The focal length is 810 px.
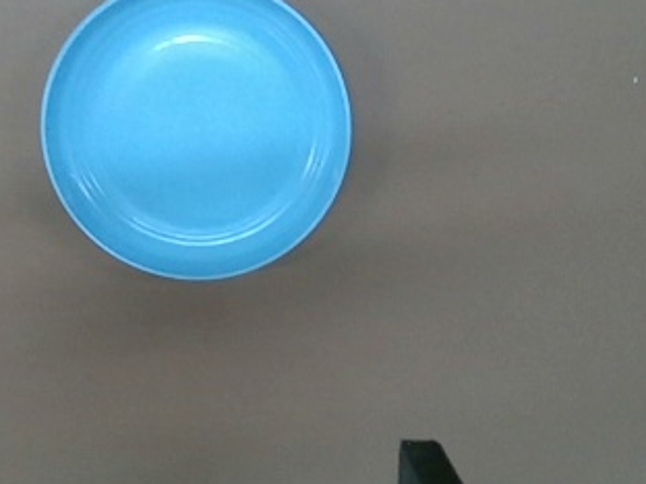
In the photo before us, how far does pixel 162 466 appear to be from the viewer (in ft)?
1.953

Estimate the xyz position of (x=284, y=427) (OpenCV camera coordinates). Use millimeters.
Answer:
(-29, 133, 598)

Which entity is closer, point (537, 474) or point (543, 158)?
point (543, 158)

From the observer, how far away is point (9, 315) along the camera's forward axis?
0.545 m

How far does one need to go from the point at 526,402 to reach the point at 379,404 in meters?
0.106

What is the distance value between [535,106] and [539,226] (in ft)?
0.274

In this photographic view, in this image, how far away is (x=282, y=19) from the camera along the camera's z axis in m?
0.491

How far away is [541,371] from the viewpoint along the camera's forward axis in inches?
24.02

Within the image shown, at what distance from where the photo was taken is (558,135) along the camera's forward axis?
0.557m

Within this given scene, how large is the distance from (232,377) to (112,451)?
0.105m

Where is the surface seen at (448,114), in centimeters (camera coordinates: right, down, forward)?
(8.2, -8.5, 54.3)

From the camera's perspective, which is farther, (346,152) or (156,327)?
(156,327)

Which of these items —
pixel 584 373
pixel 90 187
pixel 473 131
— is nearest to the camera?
pixel 90 187

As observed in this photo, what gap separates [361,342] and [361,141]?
0.144 metres

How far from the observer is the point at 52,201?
524 mm

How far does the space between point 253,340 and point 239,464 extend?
0.322 feet

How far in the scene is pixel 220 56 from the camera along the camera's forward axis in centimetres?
50.3

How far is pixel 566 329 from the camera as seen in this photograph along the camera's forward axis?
0.602 meters

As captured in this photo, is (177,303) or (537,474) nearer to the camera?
(177,303)

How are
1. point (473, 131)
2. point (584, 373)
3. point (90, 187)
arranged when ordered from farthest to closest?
point (584, 373) > point (473, 131) > point (90, 187)

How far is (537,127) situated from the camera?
554 mm

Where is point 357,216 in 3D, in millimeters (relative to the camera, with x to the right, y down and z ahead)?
(22, -18, 556)

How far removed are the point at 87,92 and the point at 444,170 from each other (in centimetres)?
24.3
